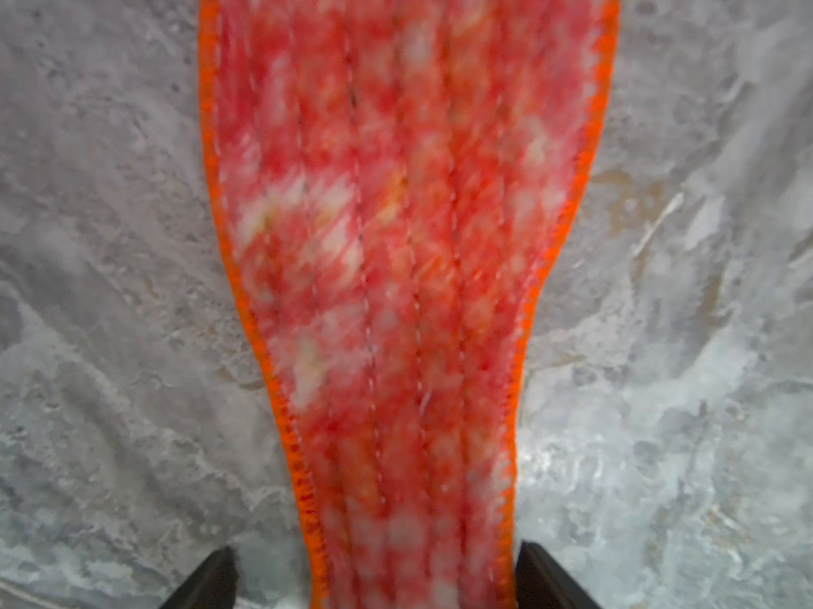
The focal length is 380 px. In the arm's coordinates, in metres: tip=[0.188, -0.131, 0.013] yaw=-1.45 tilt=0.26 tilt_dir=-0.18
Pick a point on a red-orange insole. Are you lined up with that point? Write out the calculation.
Red-orange insole: at (388, 293)
Spot straight below the gripper: (375, 562)
Offset right in the picture ≈ 0.003 m
Offset up in the picture ≈ 0.063 m
Picture right, in the arm's axes = (cos(yaw), sin(yaw)) = (cos(-1.45), sin(-1.45)) = (0.121, -0.993)
Picture up, in the arm's axes = (-sin(yaw), cos(yaw)) = (0.993, 0.121)
Move = offset right × picture right + offset up × picture up = 0.003 × (0.121, -0.993) + 0.063 × (0.993, 0.121) = (0.063, 0.005) m
Target = tip + move = (0.188, -0.131) + (0.063, 0.005) = (0.251, -0.126) m
Distance to move = √(0.063² + 0.005²) = 0.063 m
Lined up (within 0.02 m)? 0.063 ≥ 0.02, so no
